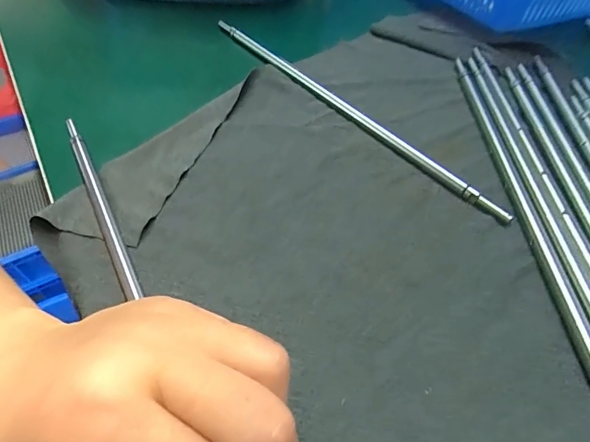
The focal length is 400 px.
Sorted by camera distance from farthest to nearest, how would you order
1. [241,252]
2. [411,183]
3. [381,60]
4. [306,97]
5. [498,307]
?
[381,60] > [306,97] > [411,183] > [241,252] > [498,307]

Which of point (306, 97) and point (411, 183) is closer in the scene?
point (411, 183)

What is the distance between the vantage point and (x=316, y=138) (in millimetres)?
256

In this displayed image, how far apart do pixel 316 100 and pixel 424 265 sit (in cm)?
14.7

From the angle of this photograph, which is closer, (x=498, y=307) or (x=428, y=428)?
(x=428, y=428)

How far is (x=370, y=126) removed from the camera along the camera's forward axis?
252 millimetres

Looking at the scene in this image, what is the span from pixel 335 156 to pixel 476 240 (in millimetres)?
94

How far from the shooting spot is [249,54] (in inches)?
12.78

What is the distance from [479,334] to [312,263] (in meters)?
0.078

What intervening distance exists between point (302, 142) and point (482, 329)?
0.490 feet

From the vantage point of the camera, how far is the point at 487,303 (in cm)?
17.2

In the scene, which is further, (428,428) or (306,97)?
(306,97)

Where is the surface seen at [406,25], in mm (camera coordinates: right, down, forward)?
(97, -171, 347)

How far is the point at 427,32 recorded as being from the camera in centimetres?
33.6

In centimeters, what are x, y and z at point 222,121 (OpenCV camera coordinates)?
(-4.7, -6.5, 25.8)

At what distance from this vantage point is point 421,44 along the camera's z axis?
1.072 ft

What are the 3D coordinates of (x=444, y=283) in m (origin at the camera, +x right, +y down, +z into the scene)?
(0.068, 0.028, 0.179)

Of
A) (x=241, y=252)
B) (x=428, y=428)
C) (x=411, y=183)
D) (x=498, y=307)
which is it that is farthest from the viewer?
(x=411, y=183)

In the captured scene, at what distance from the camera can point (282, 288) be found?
185mm

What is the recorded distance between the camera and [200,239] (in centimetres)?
20.2

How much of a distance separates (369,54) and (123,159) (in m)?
0.213

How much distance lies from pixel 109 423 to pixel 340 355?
92 millimetres

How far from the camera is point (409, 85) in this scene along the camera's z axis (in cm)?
29.2
